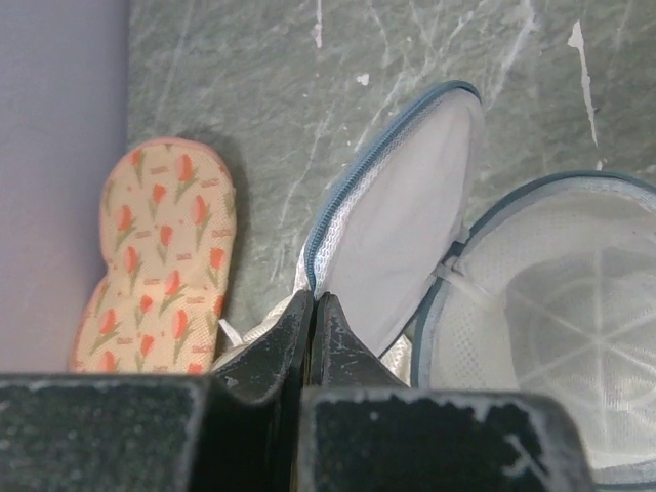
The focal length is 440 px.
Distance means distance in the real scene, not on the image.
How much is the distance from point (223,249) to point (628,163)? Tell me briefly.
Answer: My estimate is 34.6 centimetres.
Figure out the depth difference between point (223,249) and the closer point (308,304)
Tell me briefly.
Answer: About 30.8 centimetres further away.
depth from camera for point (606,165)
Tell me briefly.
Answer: I'd estimate 31.6 centimetres.
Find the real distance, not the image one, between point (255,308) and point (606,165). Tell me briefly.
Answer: It comes to 32.6 centimetres.
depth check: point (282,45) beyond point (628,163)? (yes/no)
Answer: yes
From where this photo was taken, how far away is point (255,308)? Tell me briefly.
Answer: I'd estimate 44.2 centimetres.
